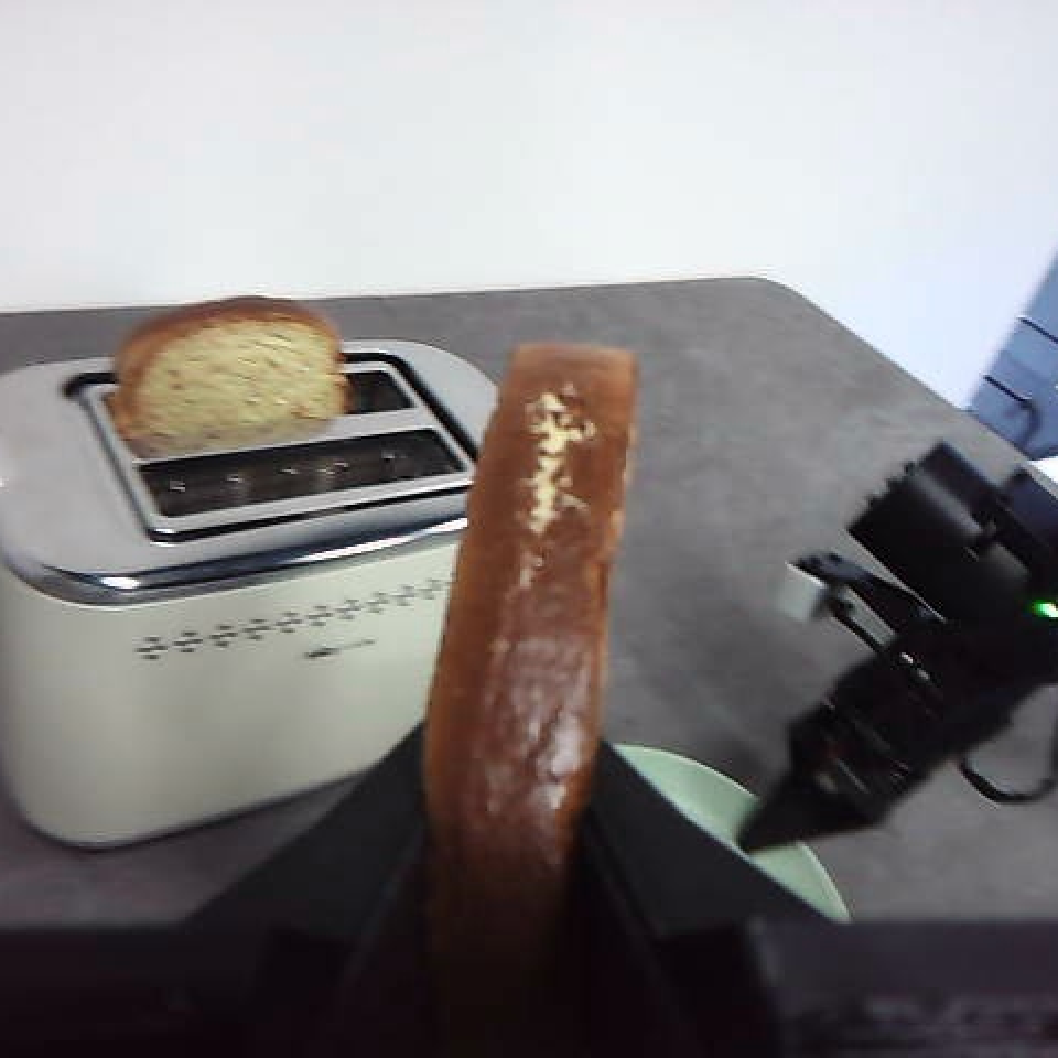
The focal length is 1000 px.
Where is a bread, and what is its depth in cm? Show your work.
Pixel: (516, 693)
Edge pixels: (432, 690), (600, 708)
Size in pixels = sqrt((600 - 432)**2 + (708 - 690)**2) = 169 px
True size ~ 1.6 cm
Distance = focal length * true size / size in pixels = 1000 * 1.6 / 169 = 9.5 cm
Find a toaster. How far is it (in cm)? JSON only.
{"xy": [208, 633], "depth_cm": 39.0}
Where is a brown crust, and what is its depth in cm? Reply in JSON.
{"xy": [173, 325], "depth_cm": 41.9}
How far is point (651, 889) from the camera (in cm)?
8.3
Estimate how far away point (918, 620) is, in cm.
46.8
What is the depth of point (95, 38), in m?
0.71
